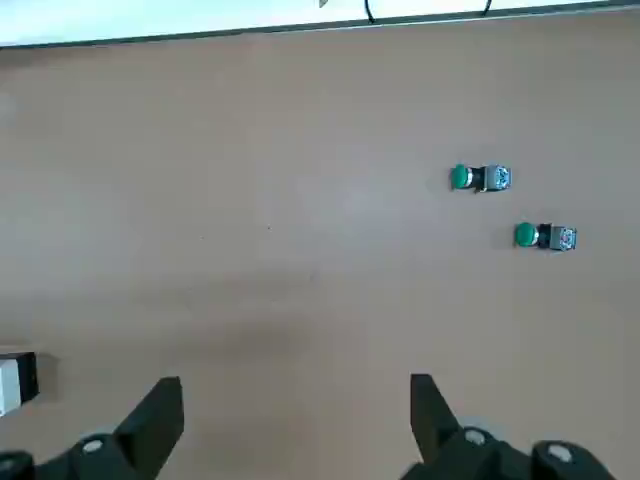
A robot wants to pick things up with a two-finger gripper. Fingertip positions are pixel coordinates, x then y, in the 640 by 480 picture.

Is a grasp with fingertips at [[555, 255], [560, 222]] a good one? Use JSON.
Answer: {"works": true}

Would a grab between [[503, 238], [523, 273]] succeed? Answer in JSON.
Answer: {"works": false, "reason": "misses"}

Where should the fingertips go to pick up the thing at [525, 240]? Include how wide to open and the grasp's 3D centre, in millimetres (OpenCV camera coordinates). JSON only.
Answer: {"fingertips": [[538, 219], [557, 255]], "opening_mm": 64, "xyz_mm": [349, -6, 593]}

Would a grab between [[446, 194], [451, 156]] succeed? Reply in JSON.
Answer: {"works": false, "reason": "slips"}

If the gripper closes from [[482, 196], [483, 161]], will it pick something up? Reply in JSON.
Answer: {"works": true}

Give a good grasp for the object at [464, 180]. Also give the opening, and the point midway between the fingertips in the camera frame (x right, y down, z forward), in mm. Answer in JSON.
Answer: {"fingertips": [[479, 197], [481, 160]], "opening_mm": 58, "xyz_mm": [244, -97, 593]}

